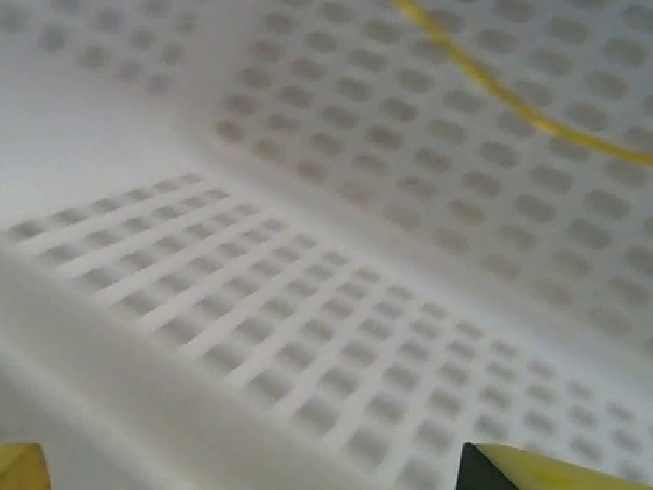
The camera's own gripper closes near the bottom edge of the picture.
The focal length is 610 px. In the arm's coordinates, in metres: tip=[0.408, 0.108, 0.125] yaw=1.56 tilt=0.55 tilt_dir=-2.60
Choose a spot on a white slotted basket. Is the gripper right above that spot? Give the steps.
White slotted basket: pixel (125, 112)
Going straight down, the gripper lands at: (273, 455)
Error right in the picture ≈ -0.064 m
Error up in the picture ≈ 0.077 m
Picture right, in the arm's axes = (cos(yaw), sin(yaw)) = (cos(1.56), sin(1.56)) = (0.011, 1.000)
Picture up, in the arm's axes = (-sin(yaw), cos(yaw)) = (-1.000, 0.011)
Move = error right × picture right + error up × picture up = -0.064 × (0.011, 1.000) + 0.077 × (-1.000, 0.011) = (-0.078, -0.063) m
Target = tip + move = (0.408, 0.108) + (-0.078, -0.063) = (0.330, 0.045) m
Distance to move = √((-0.078)² + (-0.063)²) = 0.100 m
Lined up (within 0.02 m)? 0.100 ≥ 0.02, so no
